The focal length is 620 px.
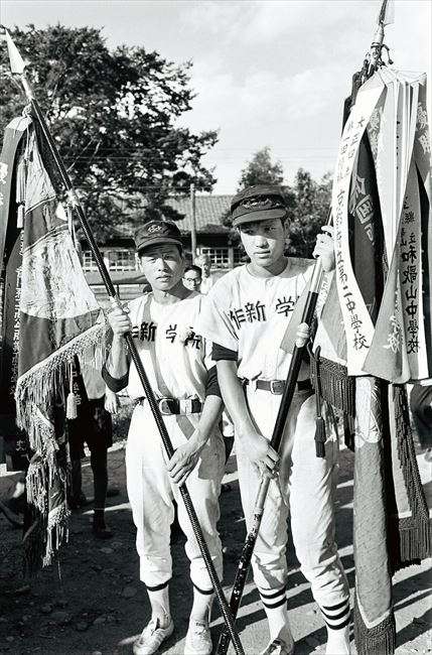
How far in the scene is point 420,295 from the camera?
2.76 metres

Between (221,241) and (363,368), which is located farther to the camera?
(221,241)

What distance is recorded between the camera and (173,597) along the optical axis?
13.1 ft

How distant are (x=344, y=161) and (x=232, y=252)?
35.5 metres

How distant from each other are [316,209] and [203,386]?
1173 inches

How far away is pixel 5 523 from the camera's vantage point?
5297 millimetres

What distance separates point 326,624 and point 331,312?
5.63 ft

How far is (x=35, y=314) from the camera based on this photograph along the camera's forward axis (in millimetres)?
3498

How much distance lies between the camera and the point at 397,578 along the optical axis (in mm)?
4133

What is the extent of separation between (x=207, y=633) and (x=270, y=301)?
1.85 meters

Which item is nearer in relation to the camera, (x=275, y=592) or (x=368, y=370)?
(x=368, y=370)

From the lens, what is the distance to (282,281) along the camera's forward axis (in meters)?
3.18

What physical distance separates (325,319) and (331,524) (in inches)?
41.3

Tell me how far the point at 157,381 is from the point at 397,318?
1.37 m

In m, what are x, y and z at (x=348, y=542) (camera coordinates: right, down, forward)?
(1.03, 1.67, 4.80)

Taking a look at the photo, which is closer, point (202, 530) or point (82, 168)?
point (202, 530)

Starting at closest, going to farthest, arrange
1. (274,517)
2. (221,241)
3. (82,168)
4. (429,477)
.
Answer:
(274,517) → (429,477) → (82,168) → (221,241)

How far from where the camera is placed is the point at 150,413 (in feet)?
11.1

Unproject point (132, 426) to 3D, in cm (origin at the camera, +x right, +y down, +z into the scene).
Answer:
(-48, 57, 352)

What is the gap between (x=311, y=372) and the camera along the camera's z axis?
301 cm

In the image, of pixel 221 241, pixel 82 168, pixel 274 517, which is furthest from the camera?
pixel 221 241

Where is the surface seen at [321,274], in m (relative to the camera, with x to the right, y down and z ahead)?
(0.53, -0.26, 3.07)

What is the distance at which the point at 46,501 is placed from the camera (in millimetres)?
3627
